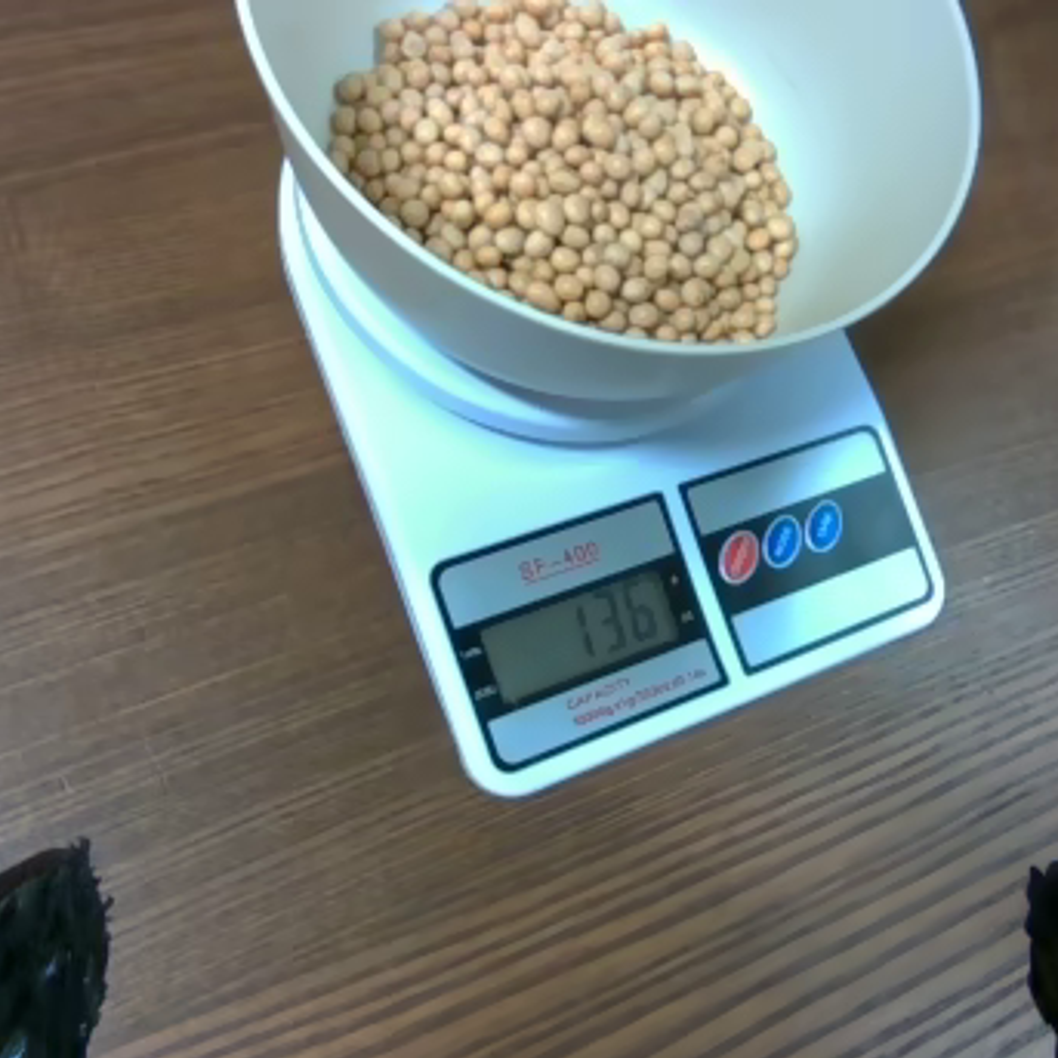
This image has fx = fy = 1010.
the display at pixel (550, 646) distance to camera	10.2 in
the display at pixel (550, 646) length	2.0 in
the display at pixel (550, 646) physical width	0.8 in
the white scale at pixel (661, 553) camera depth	10.7 in
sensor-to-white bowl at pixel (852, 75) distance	10.4 in
